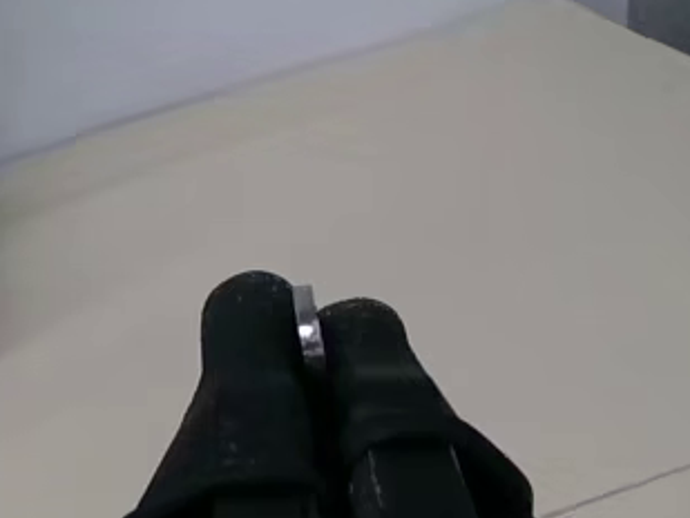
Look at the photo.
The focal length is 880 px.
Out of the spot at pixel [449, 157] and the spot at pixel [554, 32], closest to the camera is the spot at pixel [449, 157].
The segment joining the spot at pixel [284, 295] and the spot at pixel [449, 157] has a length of thirty-seven centimetres.
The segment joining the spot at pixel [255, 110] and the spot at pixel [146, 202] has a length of eleven centimetres.
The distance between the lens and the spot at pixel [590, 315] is thirty-three centimetres.
